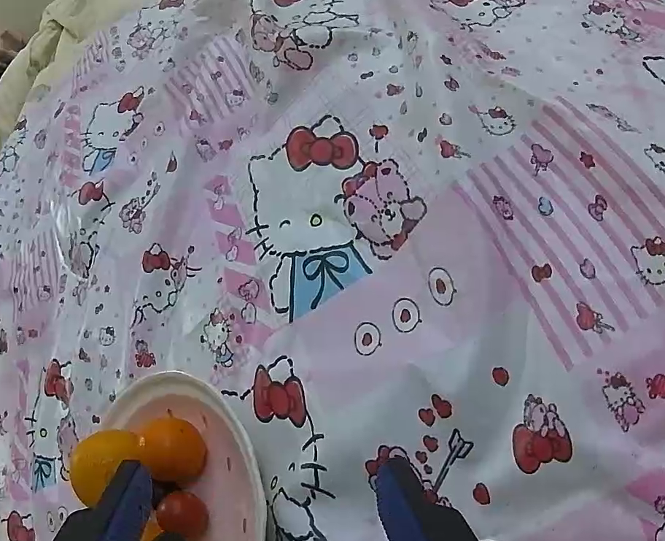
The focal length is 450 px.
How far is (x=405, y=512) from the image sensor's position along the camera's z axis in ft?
0.30

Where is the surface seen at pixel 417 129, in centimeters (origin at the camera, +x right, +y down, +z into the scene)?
(4.7, -7.7, 23.4)

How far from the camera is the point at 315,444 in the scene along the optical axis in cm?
20.4

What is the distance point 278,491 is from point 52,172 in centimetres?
51.0

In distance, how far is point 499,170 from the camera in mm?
202

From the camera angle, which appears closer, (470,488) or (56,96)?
(470,488)

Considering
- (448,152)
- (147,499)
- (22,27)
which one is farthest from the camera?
(22,27)

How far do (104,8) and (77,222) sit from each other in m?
0.47

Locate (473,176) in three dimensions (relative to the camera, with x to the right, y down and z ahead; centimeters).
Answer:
(6.8, -4.6, 20.6)

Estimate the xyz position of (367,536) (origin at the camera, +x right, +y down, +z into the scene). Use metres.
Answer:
(0.020, 0.122, 0.183)

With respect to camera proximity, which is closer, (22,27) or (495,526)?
(495,526)

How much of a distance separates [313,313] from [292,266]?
36 millimetres

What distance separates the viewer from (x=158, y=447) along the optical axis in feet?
0.78

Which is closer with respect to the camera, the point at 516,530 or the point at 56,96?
the point at 516,530

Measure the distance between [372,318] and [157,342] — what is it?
17.5cm

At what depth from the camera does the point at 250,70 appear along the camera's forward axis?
361mm

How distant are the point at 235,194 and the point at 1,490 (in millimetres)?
380

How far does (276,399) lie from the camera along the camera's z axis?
0.23m

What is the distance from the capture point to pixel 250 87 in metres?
0.36

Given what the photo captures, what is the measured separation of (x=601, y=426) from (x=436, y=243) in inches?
4.36

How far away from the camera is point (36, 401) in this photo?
37.5 centimetres

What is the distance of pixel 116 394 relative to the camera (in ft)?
1.01

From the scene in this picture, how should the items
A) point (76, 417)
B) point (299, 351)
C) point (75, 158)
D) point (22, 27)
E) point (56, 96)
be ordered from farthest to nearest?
1. point (22, 27)
2. point (56, 96)
3. point (75, 158)
4. point (76, 417)
5. point (299, 351)
